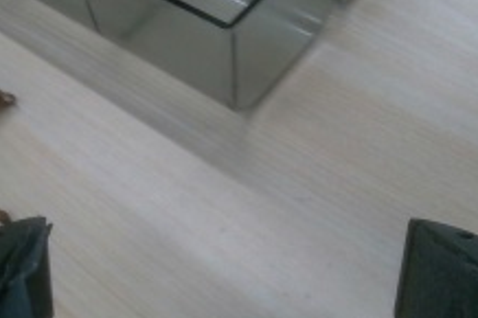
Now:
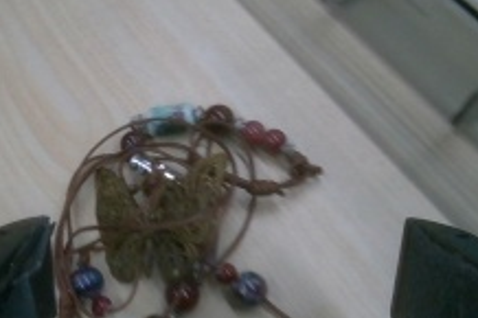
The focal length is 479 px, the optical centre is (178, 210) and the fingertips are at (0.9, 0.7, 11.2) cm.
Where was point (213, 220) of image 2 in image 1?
out of view
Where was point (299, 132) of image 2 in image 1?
[0, 77]
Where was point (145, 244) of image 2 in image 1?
out of view
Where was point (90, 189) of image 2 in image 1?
out of view
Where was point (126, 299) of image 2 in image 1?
out of view
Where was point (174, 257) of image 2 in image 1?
out of view
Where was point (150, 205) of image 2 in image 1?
out of view
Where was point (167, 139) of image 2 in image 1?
out of view
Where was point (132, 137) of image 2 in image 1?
out of view
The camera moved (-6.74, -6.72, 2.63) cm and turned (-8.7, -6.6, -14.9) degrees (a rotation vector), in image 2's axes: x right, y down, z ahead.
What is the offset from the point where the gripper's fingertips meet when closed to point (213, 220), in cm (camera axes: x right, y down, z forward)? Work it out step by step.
Same point in image 1: out of view, so can't triangulate
Depth by eye ≈ 13.6 cm
Right of the camera = (x − centre x) × depth / focal length = (213 − 178) × 13.6 / 479 = 1.0 cm
Down from the camera = (y − centre y) × depth / focal length = (220 − 210) × 13.6 / 479 = 0.3 cm
Offset = (right, down, depth) − fingertips = (1.0, 0.3, 13.6) − (0.9, 0.7, 11.2) = (0.1, -0.4, 2.4) cm
Between the fingers? no
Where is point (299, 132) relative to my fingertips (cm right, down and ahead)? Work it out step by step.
Same point in image 1: (0, 77)
Lens distortion: small
With the camera's turn undone = (0, 77) rotated by (8.7, 6.6, 14.9) degrees = (101, -35)
Disparity in x = 101 − 299 = -198 px
Pixels from centre = 101 − 178 = -77 px
Depth = (focal length × move right − pixels from centre × move ahead) / disparity = (479 × (-6.74) − (-77) × 2.63) / (-198) = (-3228.46 − (-202.51)) / (-198) = -3025.95 / (-198) = 15.3 cm
Right of the camera = (x − centre x) × depth / focal length = (299 − 178) × 15.3 / 479 = 3.9 cm
Down from the camera = (y − centre y) × depth / focal length = (132 − 210) × 15.3 / 479 = -2.5 cm
Offset = (right, down, depth) − fingertips = (3.9, -2.5, 15.3) − (0.9, 0.7, 11.2) = (3.0, -3.2, 4.1) cm
Between the fingers? no
